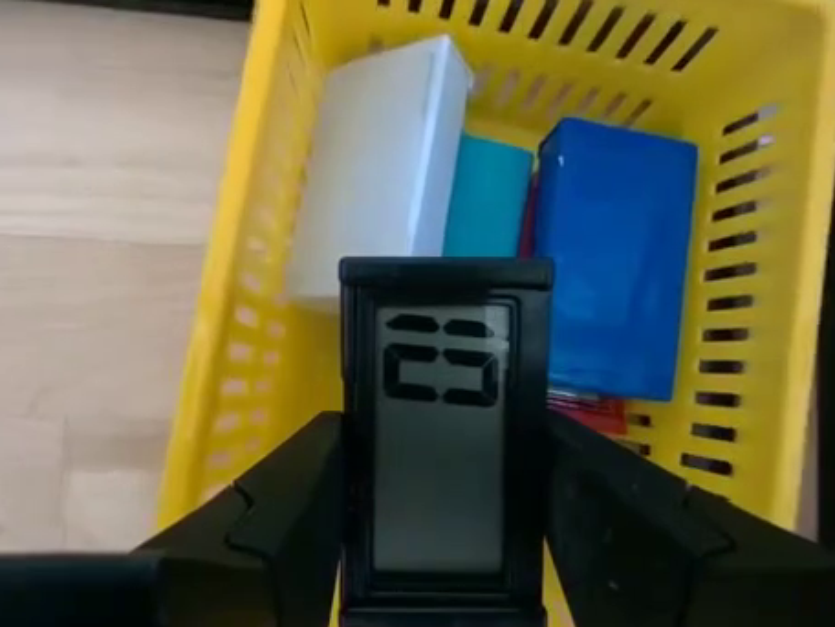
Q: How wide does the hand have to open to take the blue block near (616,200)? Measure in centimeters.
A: 3.5 centimeters
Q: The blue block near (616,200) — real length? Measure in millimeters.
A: 62 millimeters
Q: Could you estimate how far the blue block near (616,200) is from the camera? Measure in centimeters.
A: 13.8 centimeters
